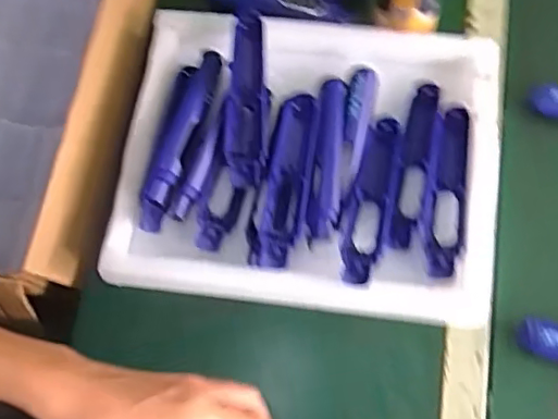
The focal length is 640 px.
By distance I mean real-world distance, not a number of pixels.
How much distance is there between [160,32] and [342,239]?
0.29m

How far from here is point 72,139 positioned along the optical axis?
0.64 m

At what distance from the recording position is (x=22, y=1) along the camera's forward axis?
2.528 feet

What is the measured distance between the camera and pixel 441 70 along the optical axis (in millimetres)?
643

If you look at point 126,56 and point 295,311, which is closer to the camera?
point 295,311

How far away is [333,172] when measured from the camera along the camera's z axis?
2.012 feet

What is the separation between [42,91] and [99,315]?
258mm

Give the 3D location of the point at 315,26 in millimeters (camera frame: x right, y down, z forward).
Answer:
(38, -189, 660)

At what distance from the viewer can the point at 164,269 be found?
592 mm

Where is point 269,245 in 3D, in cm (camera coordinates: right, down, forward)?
(-0.9, 3.3, 58.4)

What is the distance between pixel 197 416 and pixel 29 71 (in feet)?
1.60

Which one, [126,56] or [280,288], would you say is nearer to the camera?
[280,288]

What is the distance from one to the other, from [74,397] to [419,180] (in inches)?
14.76

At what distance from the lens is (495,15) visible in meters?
0.72

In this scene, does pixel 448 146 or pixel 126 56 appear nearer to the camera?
pixel 448 146

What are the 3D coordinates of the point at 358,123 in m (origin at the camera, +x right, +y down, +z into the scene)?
(0.078, -0.084, 0.624)

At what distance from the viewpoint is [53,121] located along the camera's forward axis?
69.7cm

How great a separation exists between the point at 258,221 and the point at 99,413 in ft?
0.86

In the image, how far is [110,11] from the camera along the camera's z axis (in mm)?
692

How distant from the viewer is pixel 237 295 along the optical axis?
60.8 centimetres

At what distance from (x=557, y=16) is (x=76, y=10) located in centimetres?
56.1
